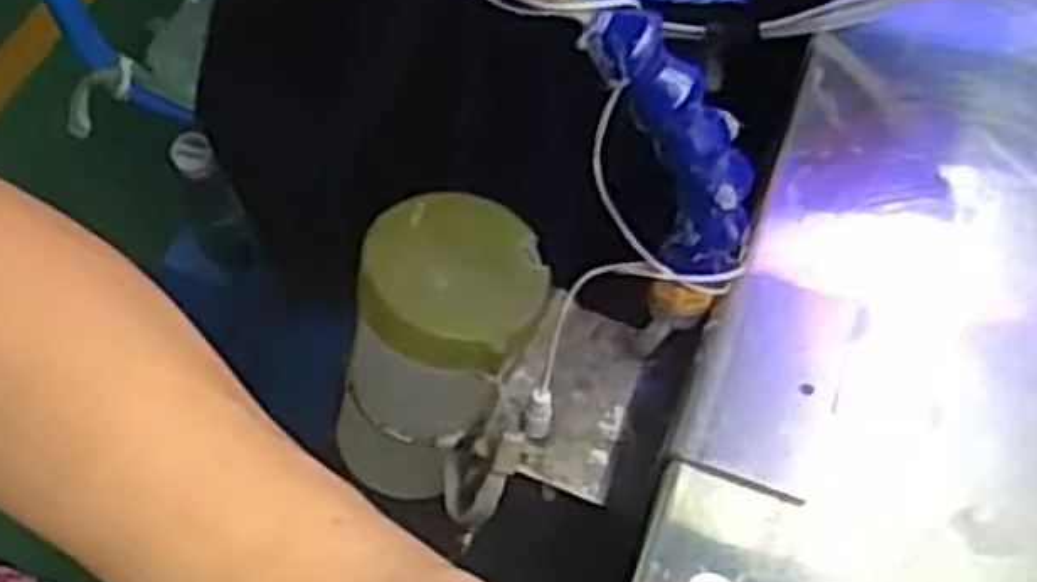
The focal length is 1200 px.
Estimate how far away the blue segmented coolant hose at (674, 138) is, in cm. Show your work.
Edges: (624, 4), (720, 279)
Real size: about 9.5 cm
Size in the image = sqrt((720 - 624)^2 + (279 - 4)^2) = 291 px
Depth = focal length * real size / size in the image = 1200 * 9.5 / 291 = 39.2 cm
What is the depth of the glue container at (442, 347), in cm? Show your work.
Edges: (462, 193), (418, 501)
Real size: about 12.8 cm
Size in the image = sqrt((462 - 418)^2 + (501 - 193)^2) = 311 px
Depth = focal length * real size / size in the image = 1200 * 12.8 / 311 = 49.4 cm
